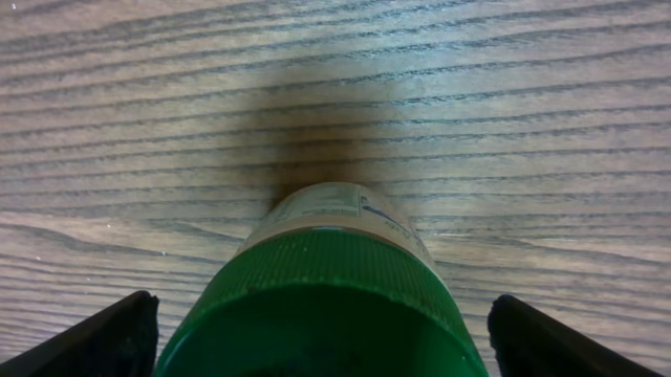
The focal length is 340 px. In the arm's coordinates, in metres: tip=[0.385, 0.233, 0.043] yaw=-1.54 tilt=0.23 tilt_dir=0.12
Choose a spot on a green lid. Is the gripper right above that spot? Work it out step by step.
Green lid: pixel (325, 304)
Where the gripper would land: (334, 247)
Gap right in the image ≈ 0.000 m
Gap up in the image ≈ 0.024 m, after correcting for the viewing angle (in raw pixels, the point is below the landing spot)
Image right, in the arm's axes = (cos(yaw), sin(yaw)) = (cos(-1.54), sin(-1.54)) = (0.031, -1.000)
Image up, in the arm's axes = (-sin(yaw), cos(yaw)) = (1.000, 0.031)
Move = gap right × image right + gap up × image up = 0.000 × (0.031, -1.000) + 0.024 × (1.000, 0.031) = (0.024, 0.001) m
Goal = tip + move = (0.385, 0.233) + (0.024, 0.001) = (0.409, 0.234) m
Length of the move = √(0.024² + 0.001²) = 0.024 m
Lined up (within 0.02 m)? 0.024 ≥ 0.02, so no
